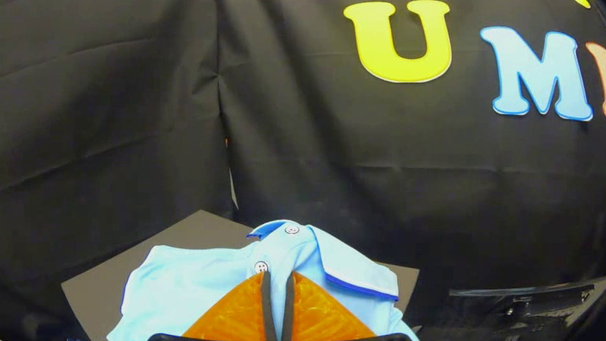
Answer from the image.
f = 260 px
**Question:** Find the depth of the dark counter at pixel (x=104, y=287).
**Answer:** 24.5 cm

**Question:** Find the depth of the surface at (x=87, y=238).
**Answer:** 57.7 cm

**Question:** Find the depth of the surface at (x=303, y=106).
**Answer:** 86.0 cm

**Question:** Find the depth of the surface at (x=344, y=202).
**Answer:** 90.0 cm

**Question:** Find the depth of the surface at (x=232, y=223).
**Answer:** 42.6 cm

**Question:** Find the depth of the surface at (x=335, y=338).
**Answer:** 7.7 cm

